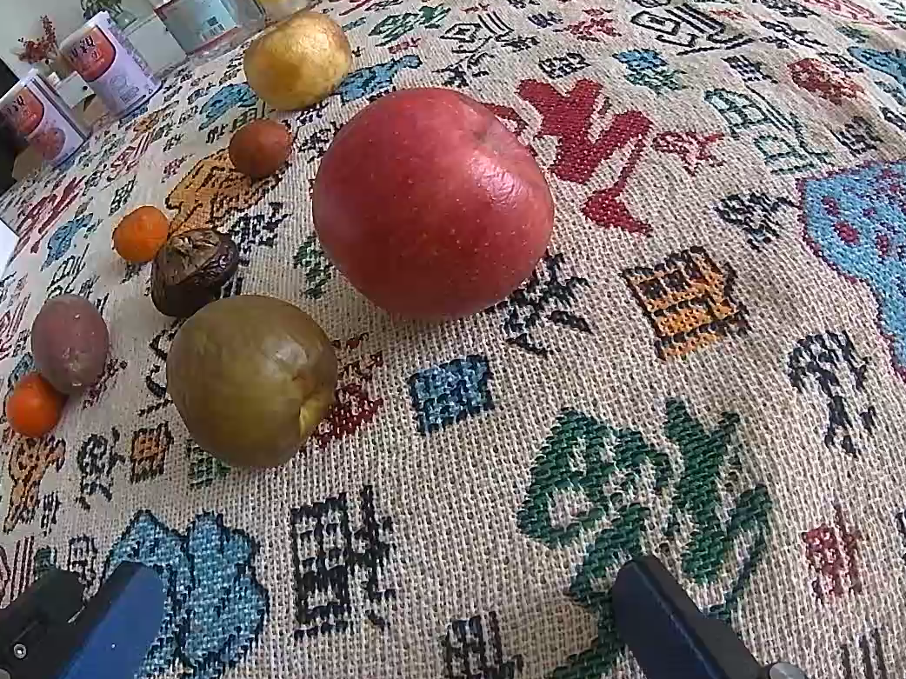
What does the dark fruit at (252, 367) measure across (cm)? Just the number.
4.7
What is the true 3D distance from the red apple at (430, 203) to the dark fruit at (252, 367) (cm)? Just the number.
5.9
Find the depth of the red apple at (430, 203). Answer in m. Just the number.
0.118
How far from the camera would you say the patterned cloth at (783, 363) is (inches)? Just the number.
4.4
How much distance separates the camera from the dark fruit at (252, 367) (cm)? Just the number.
13.2
